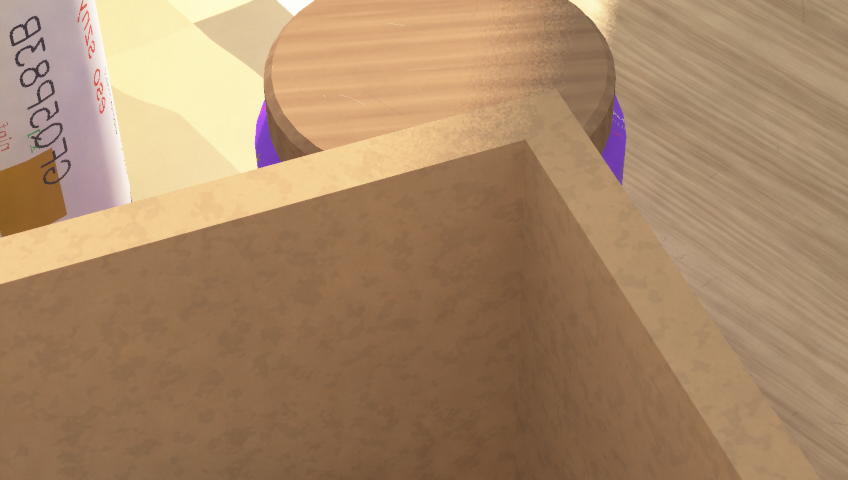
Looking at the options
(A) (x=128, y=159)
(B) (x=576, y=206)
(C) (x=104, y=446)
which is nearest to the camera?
(B) (x=576, y=206)

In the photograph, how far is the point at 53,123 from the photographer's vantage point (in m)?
0.442

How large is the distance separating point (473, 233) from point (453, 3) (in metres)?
0.104

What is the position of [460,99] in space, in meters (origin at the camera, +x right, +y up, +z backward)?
(0.008, 0.032, -0.398)

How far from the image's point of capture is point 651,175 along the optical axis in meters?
0.564

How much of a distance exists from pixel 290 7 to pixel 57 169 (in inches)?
60.11

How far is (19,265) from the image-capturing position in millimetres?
303

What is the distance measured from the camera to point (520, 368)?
367 mm

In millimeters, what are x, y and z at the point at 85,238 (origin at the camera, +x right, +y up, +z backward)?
(-59, 0, -307)

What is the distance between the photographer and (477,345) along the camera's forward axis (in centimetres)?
35.9

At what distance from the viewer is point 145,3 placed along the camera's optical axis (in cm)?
63.0

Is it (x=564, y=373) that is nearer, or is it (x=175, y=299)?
(x=175, y=299)

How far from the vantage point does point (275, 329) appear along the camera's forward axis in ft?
1.092

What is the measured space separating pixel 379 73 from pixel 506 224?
0.265 ft

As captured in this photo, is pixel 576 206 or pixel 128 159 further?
pixel 128 159

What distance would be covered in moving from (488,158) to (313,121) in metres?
0.080

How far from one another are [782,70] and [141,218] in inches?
13.40

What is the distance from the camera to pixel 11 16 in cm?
41.4

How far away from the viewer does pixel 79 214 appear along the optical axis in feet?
1.533

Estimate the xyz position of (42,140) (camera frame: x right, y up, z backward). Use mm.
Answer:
(-96, 25, -442)

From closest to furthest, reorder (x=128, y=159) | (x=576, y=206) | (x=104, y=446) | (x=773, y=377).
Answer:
(x=576, y=206)
(x=104, y=446)
(x=773, y=377)
(x=128, y=159)

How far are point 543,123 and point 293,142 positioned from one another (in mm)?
83
